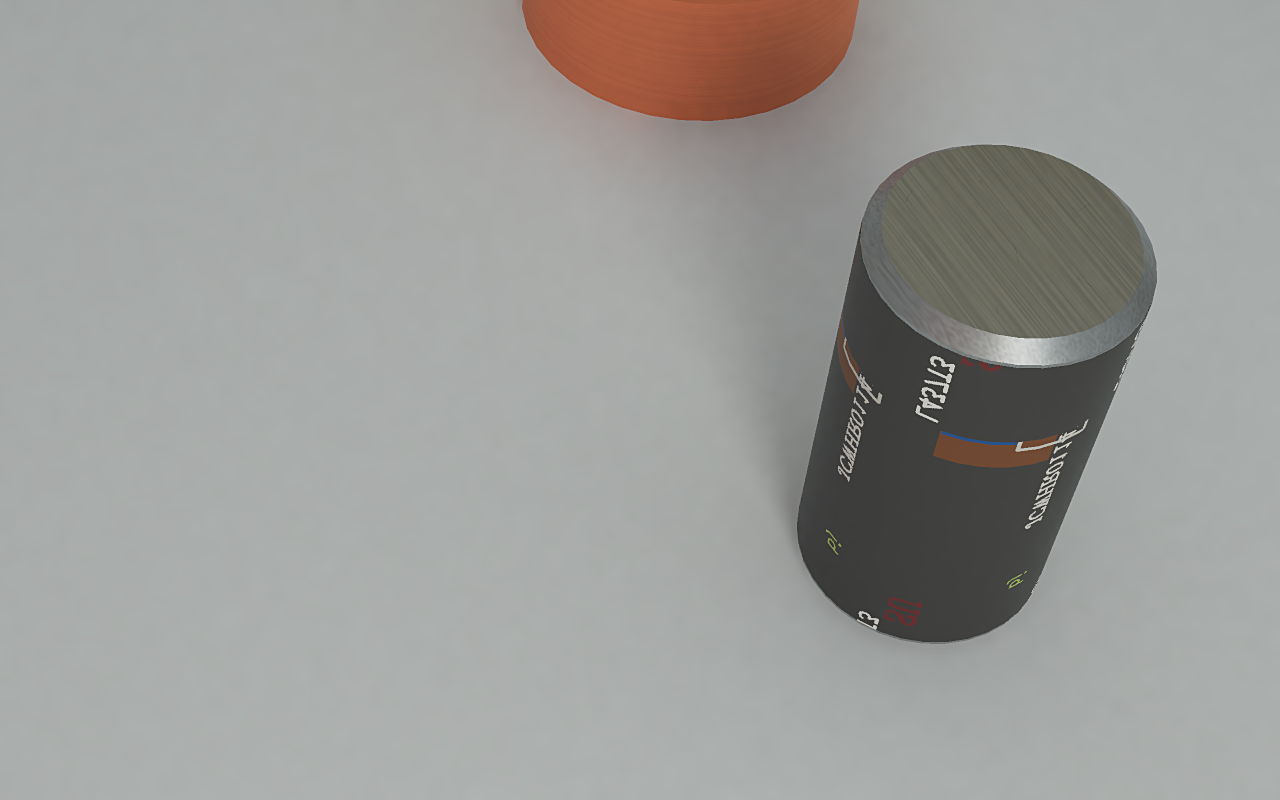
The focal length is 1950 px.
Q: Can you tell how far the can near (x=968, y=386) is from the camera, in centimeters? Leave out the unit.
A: 42.0
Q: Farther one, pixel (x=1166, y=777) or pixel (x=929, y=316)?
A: pixel (x=1166, y=777)
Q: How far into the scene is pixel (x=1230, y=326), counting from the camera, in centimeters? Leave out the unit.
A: 58.0
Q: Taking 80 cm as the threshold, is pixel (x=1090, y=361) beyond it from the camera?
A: No.
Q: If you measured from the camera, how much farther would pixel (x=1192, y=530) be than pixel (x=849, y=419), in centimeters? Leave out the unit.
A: 7.6
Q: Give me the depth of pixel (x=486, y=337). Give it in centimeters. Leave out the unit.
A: 56.0
